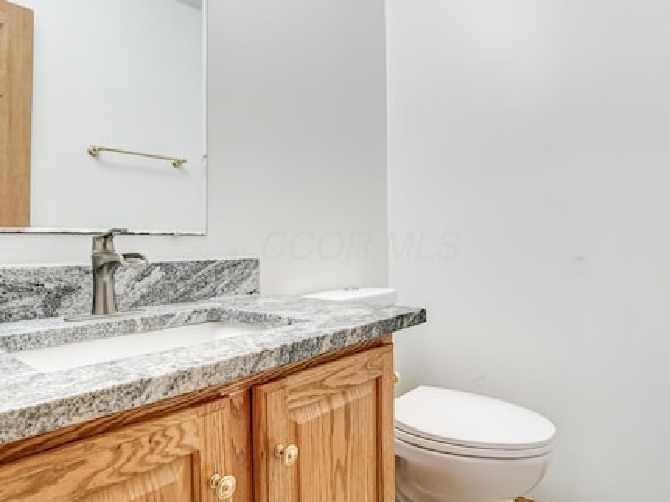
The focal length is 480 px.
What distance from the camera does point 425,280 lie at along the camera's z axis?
1870 millimetres

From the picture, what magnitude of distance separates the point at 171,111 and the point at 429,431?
1.07 m

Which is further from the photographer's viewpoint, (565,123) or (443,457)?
(565,123)

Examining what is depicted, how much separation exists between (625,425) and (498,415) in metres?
0.47

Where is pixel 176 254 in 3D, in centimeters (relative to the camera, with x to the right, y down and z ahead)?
(-41, 1, 126)

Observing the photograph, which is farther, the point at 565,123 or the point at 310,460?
the point at 565,123

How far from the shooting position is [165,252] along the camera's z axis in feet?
4.05

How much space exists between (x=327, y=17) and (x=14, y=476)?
1637mm

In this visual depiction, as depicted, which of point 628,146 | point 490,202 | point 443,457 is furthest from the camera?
point 490,202

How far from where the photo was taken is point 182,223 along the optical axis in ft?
4.17

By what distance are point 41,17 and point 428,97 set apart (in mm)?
1275

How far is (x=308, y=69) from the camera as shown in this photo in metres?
1.63

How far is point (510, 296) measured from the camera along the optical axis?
1.65 metres

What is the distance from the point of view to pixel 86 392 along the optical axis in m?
0.51

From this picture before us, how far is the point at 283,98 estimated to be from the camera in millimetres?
1537

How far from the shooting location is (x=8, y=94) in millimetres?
1019

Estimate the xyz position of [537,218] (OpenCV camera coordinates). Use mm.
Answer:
(689, -111, 1590)

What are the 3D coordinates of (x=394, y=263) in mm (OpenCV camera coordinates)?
(246, 51, 1961)

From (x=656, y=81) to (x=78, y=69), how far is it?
61.9 inches

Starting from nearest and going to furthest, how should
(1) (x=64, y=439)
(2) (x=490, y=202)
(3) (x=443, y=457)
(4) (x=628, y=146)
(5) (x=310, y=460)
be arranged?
(1) (x=64, y=439)
(5) (x=310, y=460)
(3) (x=443, y=457)
(4) (x=628, y=146)
(2) (x=490, y=202)

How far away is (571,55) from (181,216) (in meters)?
1.32

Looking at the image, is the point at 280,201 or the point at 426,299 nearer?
the point at 280,201

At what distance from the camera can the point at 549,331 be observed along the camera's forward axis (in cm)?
158
